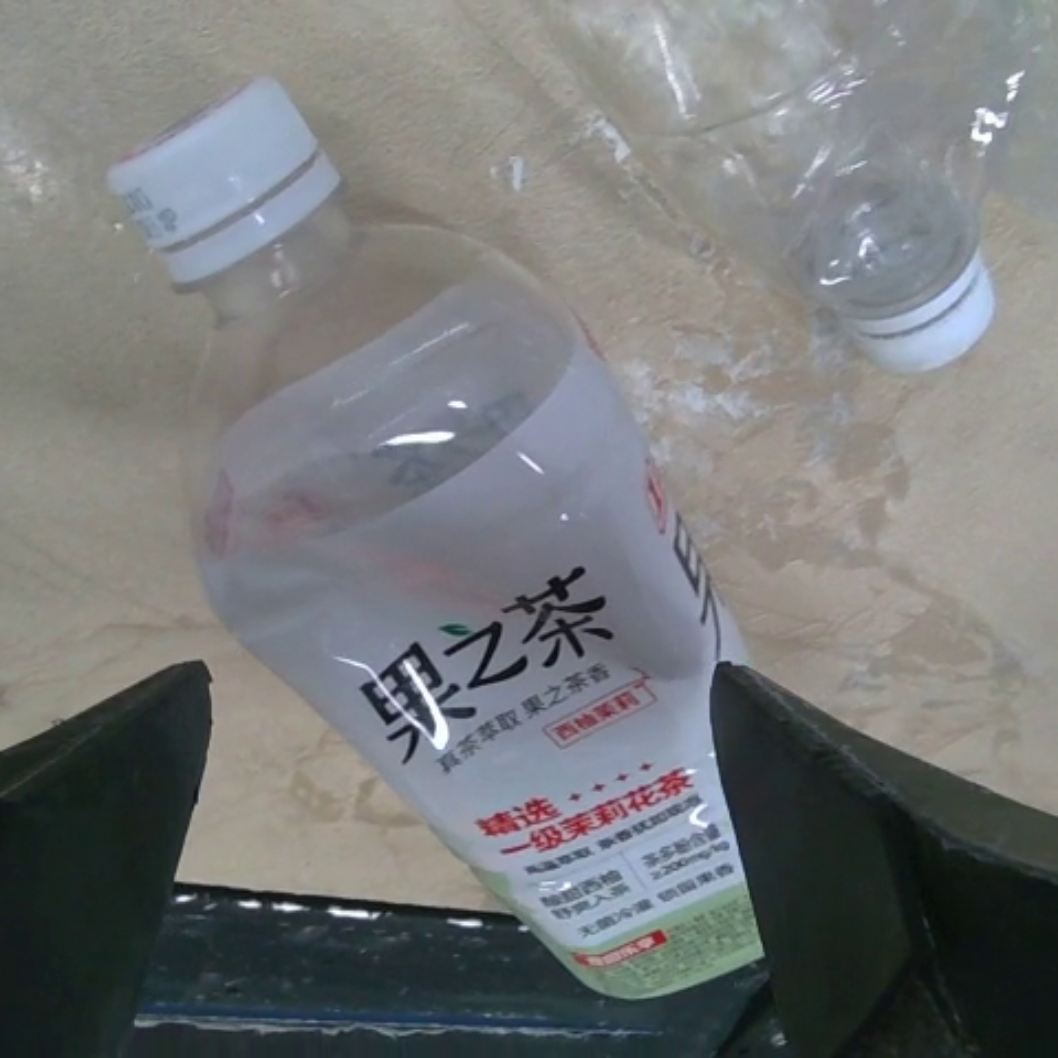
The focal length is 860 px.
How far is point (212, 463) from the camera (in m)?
0.137
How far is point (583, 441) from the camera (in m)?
0.134
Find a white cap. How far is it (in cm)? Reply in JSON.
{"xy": [920, 340], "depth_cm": 18.2}
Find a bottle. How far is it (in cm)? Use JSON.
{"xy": [439, 534], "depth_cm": 13.2}
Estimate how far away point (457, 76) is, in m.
0.163
